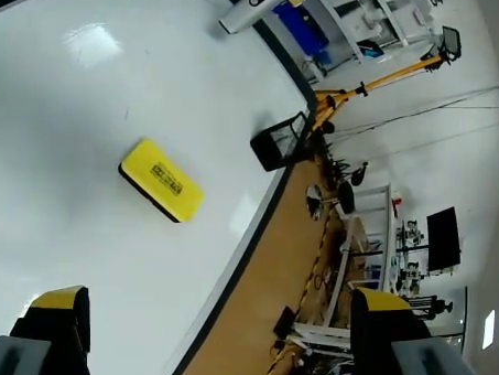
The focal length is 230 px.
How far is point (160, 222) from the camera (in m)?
0.286
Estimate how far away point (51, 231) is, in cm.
19.6
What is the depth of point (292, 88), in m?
0.622
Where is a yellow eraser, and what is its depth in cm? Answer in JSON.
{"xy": [147, 167], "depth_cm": 26.3}
